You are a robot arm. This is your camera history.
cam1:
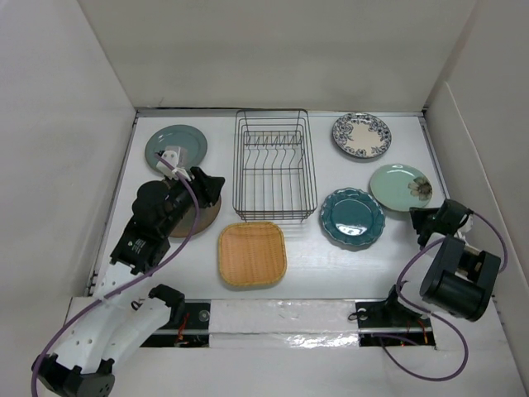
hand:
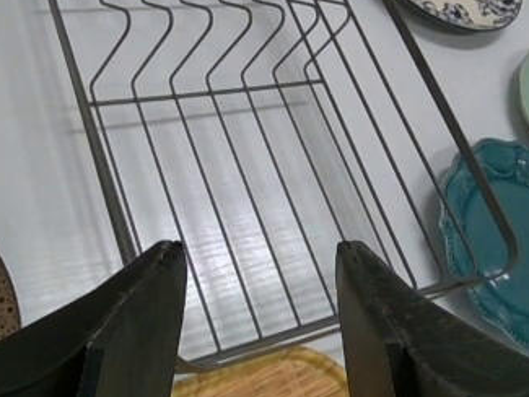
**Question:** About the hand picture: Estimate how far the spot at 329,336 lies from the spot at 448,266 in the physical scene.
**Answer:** 12.2cm.

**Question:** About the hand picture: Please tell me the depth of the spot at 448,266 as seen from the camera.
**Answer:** 51.2cm.

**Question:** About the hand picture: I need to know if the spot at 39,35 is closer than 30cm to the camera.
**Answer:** No.

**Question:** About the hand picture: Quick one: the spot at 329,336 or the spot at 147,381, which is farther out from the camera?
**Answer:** The spot at 329,336.

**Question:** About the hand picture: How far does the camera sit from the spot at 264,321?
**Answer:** 44.8cm.

